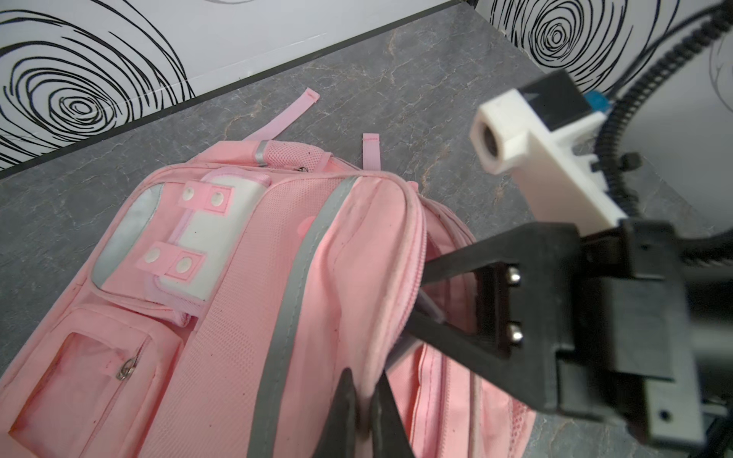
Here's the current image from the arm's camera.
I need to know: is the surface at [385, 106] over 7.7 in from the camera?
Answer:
Yes.
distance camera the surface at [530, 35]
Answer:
Somewhere near 53.5 cm.
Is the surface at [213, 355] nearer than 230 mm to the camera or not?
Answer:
Yes.
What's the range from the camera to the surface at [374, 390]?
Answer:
8.1 cm or so.
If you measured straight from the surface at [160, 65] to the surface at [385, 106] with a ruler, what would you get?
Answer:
Roughly 34.8 cm.
